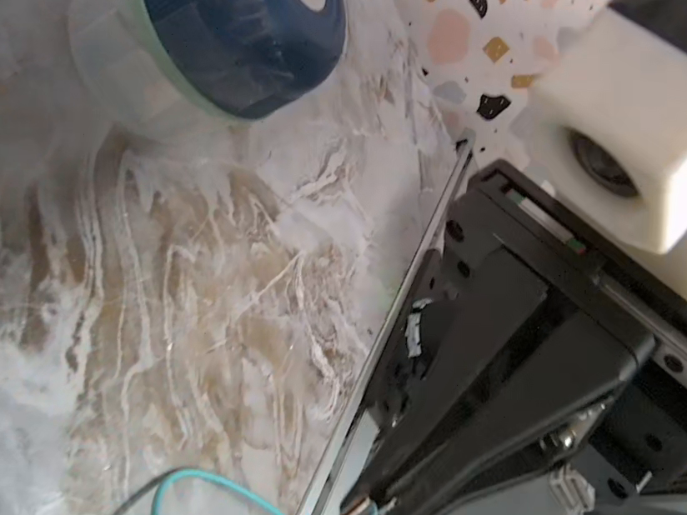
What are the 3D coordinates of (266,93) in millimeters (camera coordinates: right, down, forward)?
(-33, -71, 276)

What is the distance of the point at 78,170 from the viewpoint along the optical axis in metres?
0.291

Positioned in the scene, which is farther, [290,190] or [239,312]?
[290,190]

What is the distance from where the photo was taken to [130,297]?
0.972 feet

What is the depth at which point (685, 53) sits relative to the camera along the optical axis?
0.280ft

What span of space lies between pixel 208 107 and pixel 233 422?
161mm

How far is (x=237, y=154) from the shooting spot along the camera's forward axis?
377 mm

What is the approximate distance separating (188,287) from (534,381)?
8.96 inches

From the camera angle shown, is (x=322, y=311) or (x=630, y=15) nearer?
(x=630, y=15)

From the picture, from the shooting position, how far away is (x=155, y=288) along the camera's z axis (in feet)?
1.015

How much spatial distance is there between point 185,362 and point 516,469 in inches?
7.81

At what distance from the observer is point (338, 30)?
281 mm

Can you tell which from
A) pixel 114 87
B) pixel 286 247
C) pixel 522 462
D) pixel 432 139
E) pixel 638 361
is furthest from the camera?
pixel 432 139

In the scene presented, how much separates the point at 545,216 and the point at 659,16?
0.269ft

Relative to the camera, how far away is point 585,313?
0.144 metres

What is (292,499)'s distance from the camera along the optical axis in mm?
353

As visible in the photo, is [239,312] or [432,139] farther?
[432,139]

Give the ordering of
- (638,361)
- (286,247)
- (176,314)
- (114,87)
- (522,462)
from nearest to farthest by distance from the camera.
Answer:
1. (638,361)
2. (522,462)
3. (114,87)
4. (176,314)
5. (286,247)

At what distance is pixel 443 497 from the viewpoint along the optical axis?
140 millimetres

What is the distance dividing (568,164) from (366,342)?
356 mm

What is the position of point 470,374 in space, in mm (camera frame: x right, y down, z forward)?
(35, 30, 146)

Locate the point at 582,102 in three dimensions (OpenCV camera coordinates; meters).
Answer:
(0.041, -0.025, 0.091)

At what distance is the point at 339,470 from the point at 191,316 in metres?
0.152
